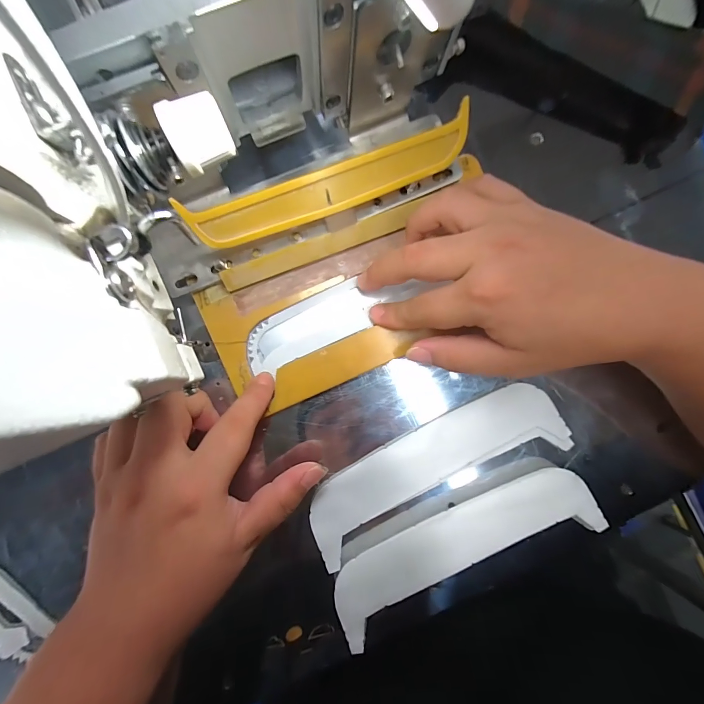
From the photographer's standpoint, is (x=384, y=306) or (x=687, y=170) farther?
(x=687, y=170)

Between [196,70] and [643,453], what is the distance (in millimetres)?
377

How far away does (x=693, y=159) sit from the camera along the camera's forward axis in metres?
0.27

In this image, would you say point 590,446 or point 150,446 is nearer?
point 150,446

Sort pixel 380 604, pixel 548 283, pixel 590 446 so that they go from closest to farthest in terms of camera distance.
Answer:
pixel 548 283 < pixel 380 604 < pixel 590 446

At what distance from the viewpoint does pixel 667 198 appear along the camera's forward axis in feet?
0.93

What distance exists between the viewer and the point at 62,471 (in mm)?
247

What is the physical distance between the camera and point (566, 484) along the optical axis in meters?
0.25

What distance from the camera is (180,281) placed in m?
0.23

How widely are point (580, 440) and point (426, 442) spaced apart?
0.12 m

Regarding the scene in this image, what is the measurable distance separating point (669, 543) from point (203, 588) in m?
1.49

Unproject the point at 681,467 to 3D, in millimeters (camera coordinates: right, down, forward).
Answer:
(267, 93, 283)

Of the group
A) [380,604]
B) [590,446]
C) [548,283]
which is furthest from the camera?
[590,446]

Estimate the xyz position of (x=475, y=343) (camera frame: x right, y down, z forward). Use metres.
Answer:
(0.073, -0.005, 0.206)

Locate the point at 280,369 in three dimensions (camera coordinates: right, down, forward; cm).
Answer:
(-5.1, 1.2, 24.0)

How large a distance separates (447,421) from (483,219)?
0.464ft

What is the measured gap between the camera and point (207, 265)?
0.750 feet

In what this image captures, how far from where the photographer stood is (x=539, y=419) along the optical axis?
0.25m

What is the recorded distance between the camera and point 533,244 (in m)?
0.18

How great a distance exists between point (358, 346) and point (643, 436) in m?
0.23

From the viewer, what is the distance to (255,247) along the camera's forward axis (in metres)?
0.23

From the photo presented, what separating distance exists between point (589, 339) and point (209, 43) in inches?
9.00

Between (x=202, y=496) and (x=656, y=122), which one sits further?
(x=656, y=122)
